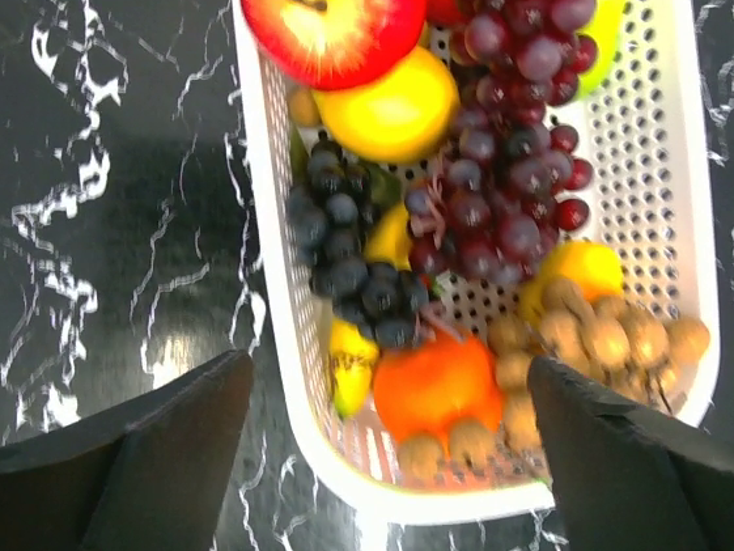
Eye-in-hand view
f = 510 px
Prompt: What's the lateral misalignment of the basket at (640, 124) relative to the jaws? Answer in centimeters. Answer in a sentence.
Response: The side offset from the fingertips to the basket at (640, 124) works out to 15 centimeters right.

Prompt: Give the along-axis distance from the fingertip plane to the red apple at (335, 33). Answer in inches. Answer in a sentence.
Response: Projected onto the approach axis, the distance from the fingertips to the red apple at (335, 33) comes to 5 inches.

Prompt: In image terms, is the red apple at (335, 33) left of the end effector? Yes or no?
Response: yes

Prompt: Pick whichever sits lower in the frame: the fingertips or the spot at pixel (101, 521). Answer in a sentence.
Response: The spot at pixel (101, 521) is lower in the frame.

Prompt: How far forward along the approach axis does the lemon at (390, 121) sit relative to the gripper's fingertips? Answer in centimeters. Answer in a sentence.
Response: In the pointing direction, the distance still to close between the jaws and the lemon at (390, 121) is 17 centimeters.

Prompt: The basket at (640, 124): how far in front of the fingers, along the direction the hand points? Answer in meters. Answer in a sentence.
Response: Projected onto the approach axis, the distance from the fingertips to the basket at (640, 124) comes to 0.20 meters.

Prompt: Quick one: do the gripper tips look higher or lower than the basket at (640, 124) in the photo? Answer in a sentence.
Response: In the photo, the gripper tips appear lower than the basket at (640, 124).

